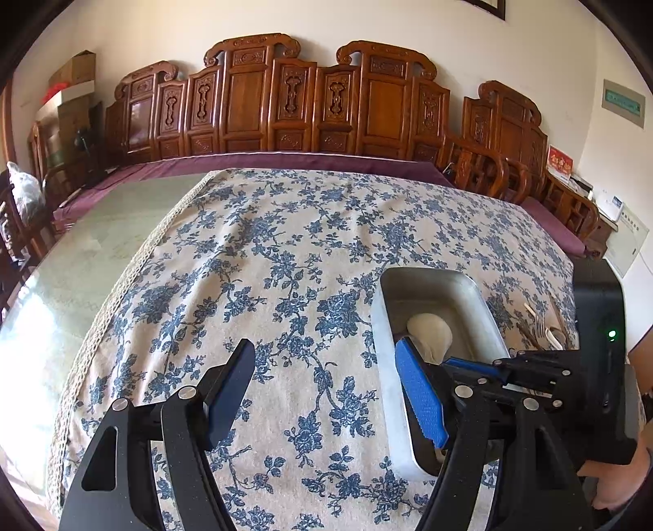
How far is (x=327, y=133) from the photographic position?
1.102 meters

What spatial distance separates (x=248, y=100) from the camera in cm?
100.3

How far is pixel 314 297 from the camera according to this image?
0.297m

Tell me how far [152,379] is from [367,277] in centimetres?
28.7

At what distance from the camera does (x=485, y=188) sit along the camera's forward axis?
2.588ft

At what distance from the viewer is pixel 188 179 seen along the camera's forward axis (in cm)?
55.8

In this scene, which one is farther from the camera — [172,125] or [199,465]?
[172,125]

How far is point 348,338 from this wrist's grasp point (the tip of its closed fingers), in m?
0.133

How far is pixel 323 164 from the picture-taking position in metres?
0.976

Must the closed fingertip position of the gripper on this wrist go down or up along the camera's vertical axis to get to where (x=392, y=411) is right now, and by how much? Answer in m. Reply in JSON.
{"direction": "down", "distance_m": 0.074}

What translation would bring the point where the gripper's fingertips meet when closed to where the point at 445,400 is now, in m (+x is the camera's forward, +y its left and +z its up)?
(-0.062, -0.039, -0.005)

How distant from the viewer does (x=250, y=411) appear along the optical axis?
19.3 centimetres

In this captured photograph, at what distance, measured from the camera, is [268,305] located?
0.284 metres

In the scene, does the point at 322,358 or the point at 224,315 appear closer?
the point at 322,358

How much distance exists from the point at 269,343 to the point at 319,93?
48.58 inches

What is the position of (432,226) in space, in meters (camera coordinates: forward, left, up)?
(0.449, -0.207, 0.099)

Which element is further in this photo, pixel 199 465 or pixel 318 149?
pixel 318 149

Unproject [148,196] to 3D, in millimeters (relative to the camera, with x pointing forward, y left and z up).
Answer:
(493, 449, 206)

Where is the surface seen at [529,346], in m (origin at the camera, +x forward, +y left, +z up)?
(0.253, -0.282, -0.095)

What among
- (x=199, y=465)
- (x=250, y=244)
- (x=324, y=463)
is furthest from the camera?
(x=250, y=244)

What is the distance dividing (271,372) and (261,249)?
0.187 m

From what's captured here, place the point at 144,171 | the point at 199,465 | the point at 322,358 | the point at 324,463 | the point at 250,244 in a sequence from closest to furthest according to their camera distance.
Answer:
the point at 199,465
the point at 324,463
the point at 322,358
the point at 250,244
the point at 144,171

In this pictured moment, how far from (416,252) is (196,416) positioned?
1.231 ft

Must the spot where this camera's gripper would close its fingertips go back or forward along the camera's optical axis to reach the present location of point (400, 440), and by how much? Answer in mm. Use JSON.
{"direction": "forward", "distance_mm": 23}

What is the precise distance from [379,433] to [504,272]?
14.12 inches

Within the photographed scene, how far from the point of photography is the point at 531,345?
0.256 meters

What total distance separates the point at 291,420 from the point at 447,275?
8.97 inches
